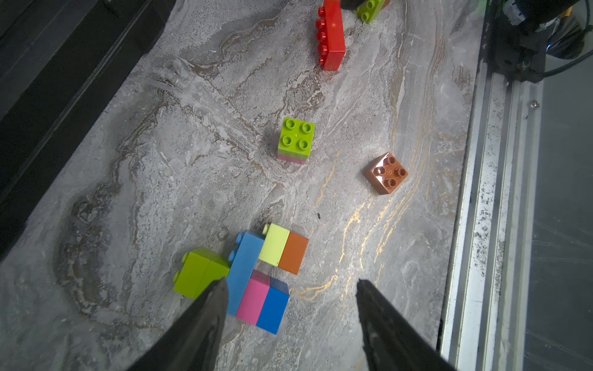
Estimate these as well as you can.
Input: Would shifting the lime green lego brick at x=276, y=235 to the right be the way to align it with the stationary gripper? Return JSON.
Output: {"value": true}
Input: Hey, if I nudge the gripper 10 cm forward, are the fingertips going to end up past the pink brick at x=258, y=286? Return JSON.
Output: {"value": true}
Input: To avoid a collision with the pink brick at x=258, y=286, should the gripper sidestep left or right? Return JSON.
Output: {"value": "right"}
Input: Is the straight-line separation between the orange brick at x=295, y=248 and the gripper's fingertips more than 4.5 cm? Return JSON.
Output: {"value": true}
